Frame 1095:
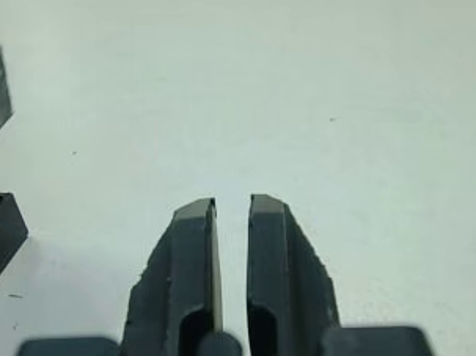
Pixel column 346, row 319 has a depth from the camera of 15.3 cm.
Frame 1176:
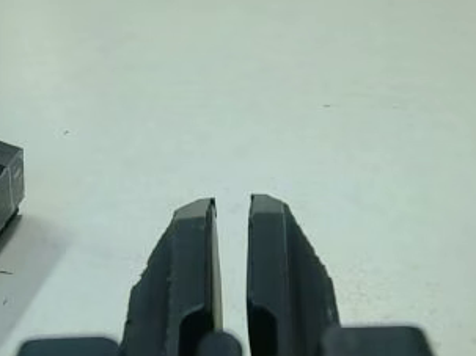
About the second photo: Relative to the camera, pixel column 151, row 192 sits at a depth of 20.4 cm.
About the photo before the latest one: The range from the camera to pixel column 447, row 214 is 19.9 cm.
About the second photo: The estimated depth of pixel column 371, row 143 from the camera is 23.9 cm.
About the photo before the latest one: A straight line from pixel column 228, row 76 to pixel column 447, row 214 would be 18.1 cm long.
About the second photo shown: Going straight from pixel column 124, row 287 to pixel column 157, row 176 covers 6.9 cm.
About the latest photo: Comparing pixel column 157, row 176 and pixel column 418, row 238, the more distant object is pixel column 157, row 176.
